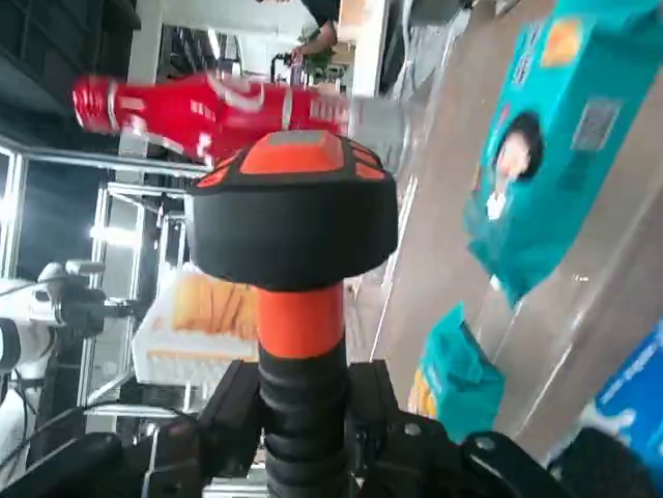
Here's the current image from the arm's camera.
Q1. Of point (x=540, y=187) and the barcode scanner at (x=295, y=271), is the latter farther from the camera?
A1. Nope.

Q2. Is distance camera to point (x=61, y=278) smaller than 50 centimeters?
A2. Nope.

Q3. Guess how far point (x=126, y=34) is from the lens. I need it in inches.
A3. 211.0 inches.

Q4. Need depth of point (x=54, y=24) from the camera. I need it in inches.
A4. 152.7 inches.

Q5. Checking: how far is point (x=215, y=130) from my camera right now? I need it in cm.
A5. 21.7 centimeters.

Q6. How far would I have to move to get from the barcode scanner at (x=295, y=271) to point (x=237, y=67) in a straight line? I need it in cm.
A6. 678.5 centimeters.

